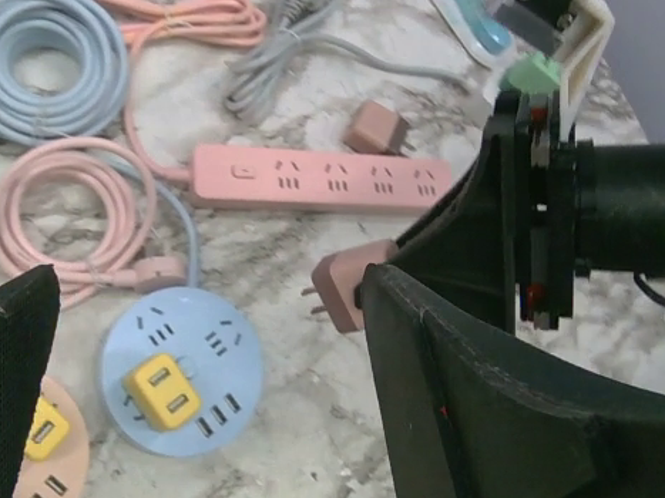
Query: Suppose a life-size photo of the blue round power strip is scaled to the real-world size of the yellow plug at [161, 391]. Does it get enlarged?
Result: No.
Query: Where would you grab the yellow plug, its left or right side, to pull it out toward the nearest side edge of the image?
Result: Left.
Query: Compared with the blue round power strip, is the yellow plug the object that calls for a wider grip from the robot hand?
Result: No.
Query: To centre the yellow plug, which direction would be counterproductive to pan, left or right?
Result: Right.
